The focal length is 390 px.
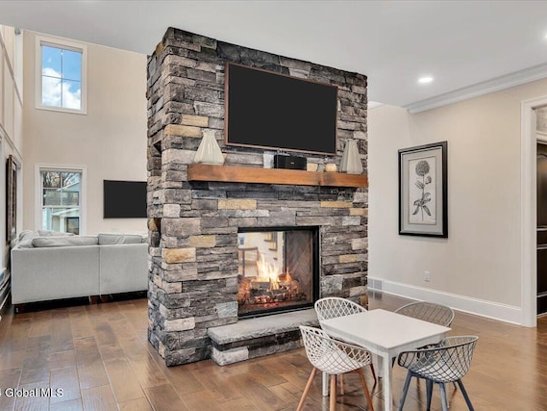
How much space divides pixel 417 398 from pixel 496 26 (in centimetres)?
292

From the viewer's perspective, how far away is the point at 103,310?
4837mm

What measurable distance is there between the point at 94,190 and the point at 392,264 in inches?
245

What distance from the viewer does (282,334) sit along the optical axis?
3385 mm

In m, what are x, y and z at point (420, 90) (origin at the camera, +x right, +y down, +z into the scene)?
(1.82, -1.42, 4.80)

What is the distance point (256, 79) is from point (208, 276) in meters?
1.84

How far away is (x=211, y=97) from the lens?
337cm

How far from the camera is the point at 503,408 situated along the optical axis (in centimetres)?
243

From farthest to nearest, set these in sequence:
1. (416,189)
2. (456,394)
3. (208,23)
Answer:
(416,189)
(208,23)
(456,394)

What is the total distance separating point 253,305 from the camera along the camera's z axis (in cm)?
374

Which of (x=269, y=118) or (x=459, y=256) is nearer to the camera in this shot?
(x=269, y=118)

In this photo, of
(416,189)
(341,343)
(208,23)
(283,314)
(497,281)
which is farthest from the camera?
(416,189)

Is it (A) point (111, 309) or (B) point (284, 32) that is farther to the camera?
(A) point (111, 309)

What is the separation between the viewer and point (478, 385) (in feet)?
9.05

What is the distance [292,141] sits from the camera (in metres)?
3.79

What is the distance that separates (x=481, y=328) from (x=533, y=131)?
2194 mm

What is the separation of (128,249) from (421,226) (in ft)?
13.2

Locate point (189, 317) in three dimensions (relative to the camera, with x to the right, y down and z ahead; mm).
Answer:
(-690, 919, 3190)

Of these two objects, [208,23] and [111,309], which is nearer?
[208,23]

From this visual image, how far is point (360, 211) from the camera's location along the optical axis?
168 inches

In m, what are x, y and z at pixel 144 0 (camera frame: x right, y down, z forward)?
(-0.92, -1.46, 2.75)

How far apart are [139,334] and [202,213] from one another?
1.53 meters

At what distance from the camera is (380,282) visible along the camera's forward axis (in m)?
5.92
